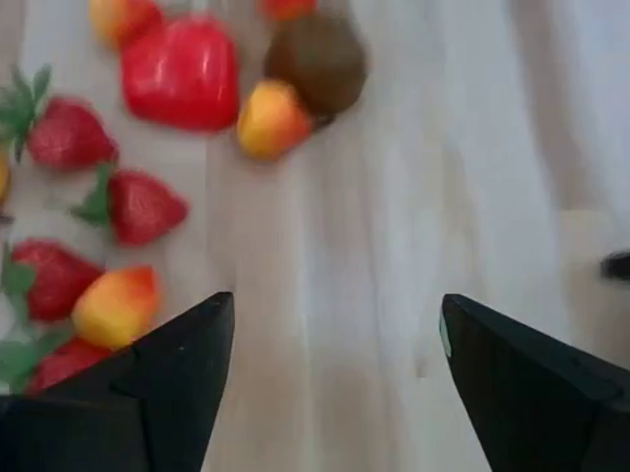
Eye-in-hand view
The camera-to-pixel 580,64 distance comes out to twenty-six centimetres.
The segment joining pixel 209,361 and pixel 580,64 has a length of twenty-eight centimetres.
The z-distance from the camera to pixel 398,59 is twenty-three centimetres.
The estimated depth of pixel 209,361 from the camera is eight centimetres.
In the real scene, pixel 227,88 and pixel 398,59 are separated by ten centimetres, point to point.
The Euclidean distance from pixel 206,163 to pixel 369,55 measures eleven centimetres.
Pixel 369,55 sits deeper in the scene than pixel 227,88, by four centimetres.
